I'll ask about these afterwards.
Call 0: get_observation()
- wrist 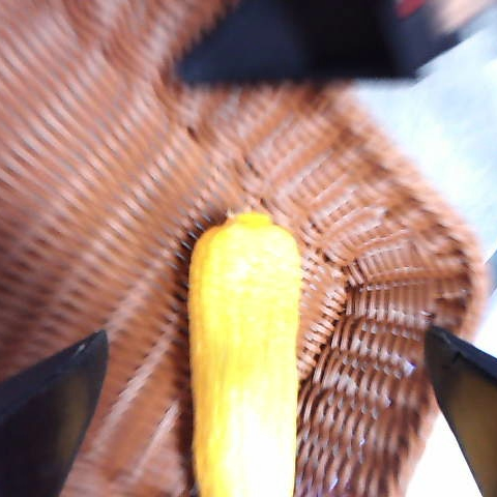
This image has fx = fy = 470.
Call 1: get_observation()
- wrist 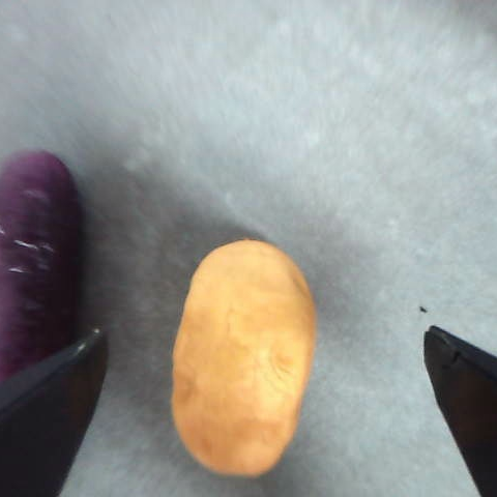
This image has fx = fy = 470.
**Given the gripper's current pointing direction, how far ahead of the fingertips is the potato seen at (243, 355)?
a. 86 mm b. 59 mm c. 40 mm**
c

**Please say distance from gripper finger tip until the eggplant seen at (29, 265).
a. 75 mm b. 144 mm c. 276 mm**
b

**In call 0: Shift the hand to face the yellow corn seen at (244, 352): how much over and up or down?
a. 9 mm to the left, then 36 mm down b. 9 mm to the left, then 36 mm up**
a

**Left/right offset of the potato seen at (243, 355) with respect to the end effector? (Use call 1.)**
9 mm to the left

